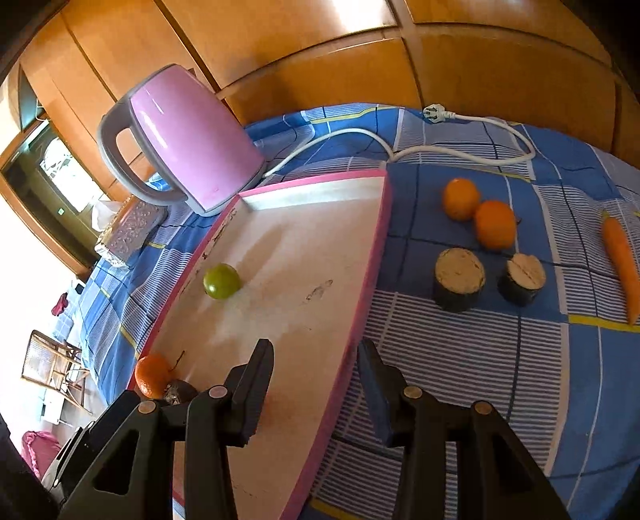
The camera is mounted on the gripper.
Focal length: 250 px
**Report the depth value at the spot at (122, 284). Use centimeters.**
Roughly 40.2 centimeters from the viewpoint.

**Could you work out the distance between the spot at (407, 256) and the spot at (211, 394) (centimeters)?**
They're about 16.1 centimeters apart.

**Estimate depth: the spot at (324, 443). Use centimeters.**
Close to 10.6 centimeters.

**Tell me if the spot at (487, 193) is beyond 40 centimeters from the camera.**
no

**camera to the spot at (407, 256) longer than camera to the spot at (211, 394)?**
yes

